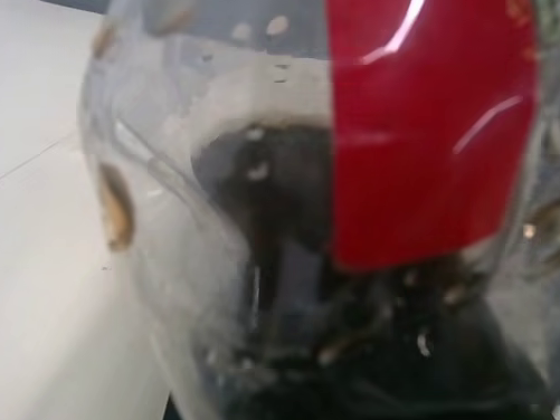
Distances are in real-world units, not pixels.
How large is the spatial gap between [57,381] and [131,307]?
49mm

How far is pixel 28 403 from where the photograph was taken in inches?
8.26

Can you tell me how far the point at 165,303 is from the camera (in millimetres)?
202

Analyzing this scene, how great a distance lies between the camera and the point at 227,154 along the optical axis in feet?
0.775

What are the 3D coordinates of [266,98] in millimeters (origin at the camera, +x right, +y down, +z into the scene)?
(-8, -64, 254)

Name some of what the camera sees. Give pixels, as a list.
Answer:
- clear bottle [380, 219]
- dark drink [380, 385]

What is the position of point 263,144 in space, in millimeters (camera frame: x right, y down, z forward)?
(-9, -34, 228)

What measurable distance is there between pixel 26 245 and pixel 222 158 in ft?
0.501

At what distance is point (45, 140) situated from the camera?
15.27 inches

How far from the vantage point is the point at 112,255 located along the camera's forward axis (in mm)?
259

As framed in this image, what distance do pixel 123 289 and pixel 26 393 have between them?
0.215 ft

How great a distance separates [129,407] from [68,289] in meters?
0.088

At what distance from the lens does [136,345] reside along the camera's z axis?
23.1 cm

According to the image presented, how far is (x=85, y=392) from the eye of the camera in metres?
0.218

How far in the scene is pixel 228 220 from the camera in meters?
0.214
